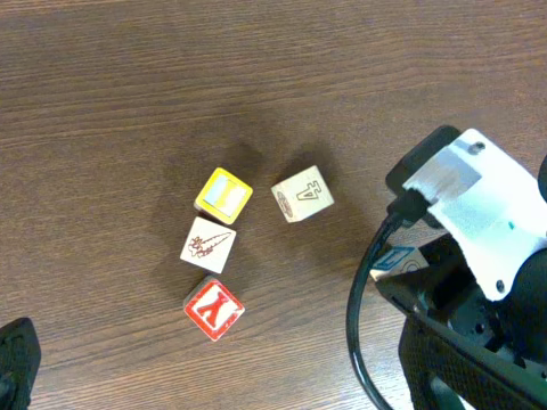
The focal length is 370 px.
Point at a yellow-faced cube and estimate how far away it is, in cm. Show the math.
Position in the image: (225, 195)
Edge pixels: (212, 215), (236, 178)
Size in pixels = sqrt((236 - 212)^2 + (215 - 178)^2) = 44 px
Actual size: about 3.0 cm
Depth = focal length * actual size / size in pixels = 370 * 3.0 / 44 = 25.2 cm
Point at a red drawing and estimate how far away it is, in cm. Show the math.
Position in the image: (199, 251)
Edge pixels: (191, 251), (228, 232)
Size in pixels = sqrt((228 - 191)^2 + (251 - 232)^2) = 42 px
Actual size: about 2.8 cm
Depth = focal length * actual size / size in pixels = 370 * 2.8 / 42 = 24.7 cm
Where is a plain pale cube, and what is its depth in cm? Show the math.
Position in the image: (303, 197)
Edge pixels: (293, 177), (312, 214)
Size in pixels = sqrt((312 - 293)^2 + (214 - 177)^2) = 42 px
Actual size: about 3.0 cm
Depth = focal length * actual size / size in pixels = 370 * 3.0 / 42 = 26.4 cm
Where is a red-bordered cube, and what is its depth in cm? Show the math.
Position in the image: (214, 309)
Edge pixels: (194, 289), (230, 325)
Size in pixels = sqrt((230 - 194)^2 + (325 - 289)^2) = 51 px
Actual size: about 3.4 cm
Depth = focal length * actual size / size in pixels = 370 * 3.4 / 51 = 24.7 cm
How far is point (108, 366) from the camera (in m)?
0.263
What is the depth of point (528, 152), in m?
0.318
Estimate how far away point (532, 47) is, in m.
0.329
